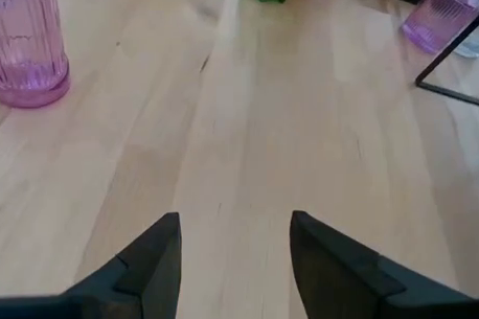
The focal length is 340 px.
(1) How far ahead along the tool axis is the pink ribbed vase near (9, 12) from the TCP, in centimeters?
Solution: 13.8cm
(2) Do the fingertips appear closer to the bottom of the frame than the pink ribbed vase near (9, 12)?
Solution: yes
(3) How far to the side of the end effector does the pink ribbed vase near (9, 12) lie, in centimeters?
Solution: left 13.0cm
